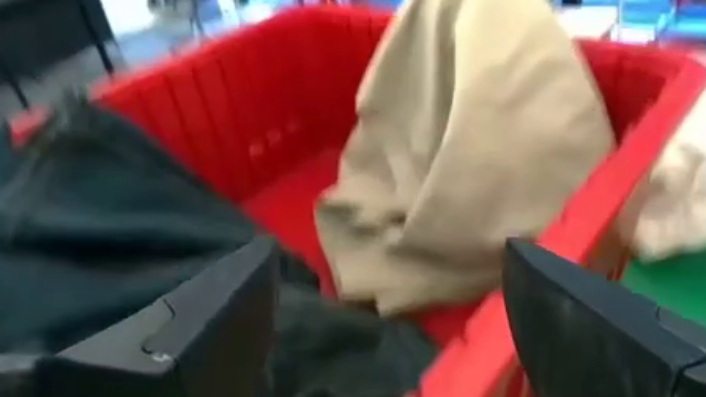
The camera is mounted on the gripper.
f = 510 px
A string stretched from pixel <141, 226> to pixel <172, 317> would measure 12.5 inches.
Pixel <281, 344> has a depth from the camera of 14.6 inches.
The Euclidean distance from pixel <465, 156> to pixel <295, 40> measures 11.9 inches.
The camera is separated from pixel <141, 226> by 14.3 inches.
